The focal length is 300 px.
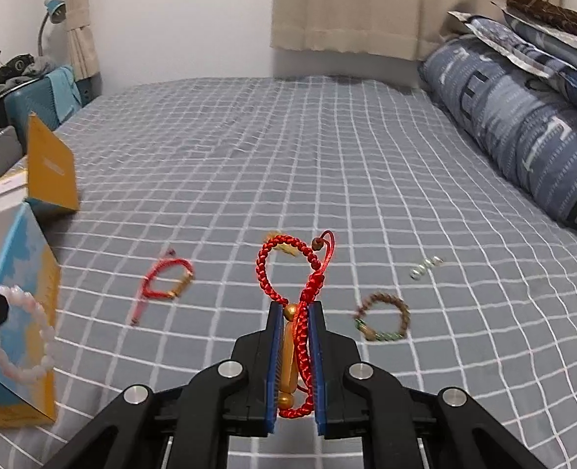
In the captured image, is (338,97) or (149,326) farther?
(338,97)

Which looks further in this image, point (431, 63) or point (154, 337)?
point (431, 63)

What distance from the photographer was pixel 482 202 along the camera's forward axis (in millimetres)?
496

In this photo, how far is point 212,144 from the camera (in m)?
0.699

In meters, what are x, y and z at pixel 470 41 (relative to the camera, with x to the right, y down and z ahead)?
(0.628, -0.680, 0.756)

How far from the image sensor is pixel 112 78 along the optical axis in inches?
43.20

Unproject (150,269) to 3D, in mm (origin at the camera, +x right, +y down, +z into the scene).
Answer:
(-174, 44, 352)

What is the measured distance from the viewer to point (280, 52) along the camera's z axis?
1.033 meters

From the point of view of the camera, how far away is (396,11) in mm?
774

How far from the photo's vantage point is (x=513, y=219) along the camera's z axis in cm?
44.2

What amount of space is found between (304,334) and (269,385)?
4.2 cm

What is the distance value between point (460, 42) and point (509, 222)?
79.0 cm

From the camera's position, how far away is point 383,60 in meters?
1.013

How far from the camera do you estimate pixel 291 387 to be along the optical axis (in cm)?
10.4

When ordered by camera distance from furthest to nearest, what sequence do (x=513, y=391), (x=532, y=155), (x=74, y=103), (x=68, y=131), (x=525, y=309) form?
(x=74, y=103) → (x=68, y=131) → (x=532, y=155) → (x=525, y=309) → (x=513, y=391)

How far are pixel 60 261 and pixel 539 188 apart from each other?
0.887 meters

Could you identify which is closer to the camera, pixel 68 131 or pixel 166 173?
pixel 166 173

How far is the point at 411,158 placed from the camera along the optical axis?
656mm

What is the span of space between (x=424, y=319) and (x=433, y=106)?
918 mm

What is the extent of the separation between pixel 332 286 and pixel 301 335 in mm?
228

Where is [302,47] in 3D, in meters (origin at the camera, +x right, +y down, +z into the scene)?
(0.043, -0.660, 0.923)

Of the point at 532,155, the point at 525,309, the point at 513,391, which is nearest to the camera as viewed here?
the point at 513,391

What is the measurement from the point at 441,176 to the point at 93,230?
0.677m
